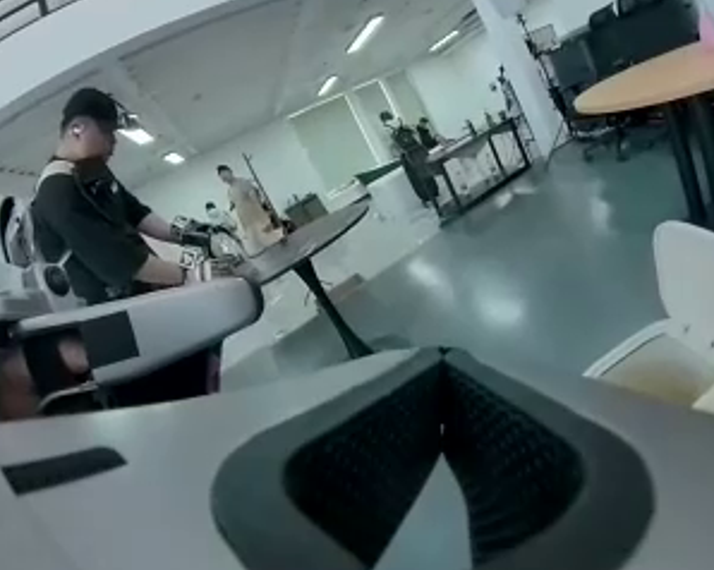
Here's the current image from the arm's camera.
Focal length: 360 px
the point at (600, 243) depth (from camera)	1.54 metres
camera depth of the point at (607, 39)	1.93 metres
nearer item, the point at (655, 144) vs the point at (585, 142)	The point at (655, 144)
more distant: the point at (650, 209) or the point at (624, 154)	The point at (624, 154)
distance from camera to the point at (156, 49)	2.69 metres
